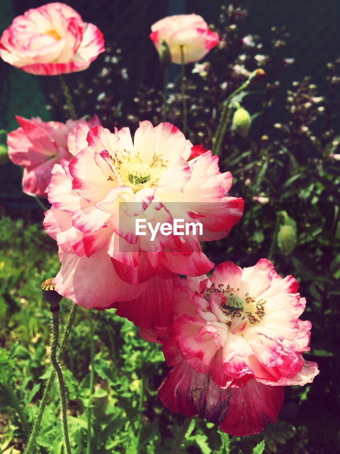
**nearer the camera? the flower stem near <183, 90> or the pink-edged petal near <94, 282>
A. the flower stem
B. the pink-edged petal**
B

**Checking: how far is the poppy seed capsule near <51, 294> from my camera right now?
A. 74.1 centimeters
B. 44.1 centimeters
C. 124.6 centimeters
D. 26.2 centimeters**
D

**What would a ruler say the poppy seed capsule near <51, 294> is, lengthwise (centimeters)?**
1.5 centimeters

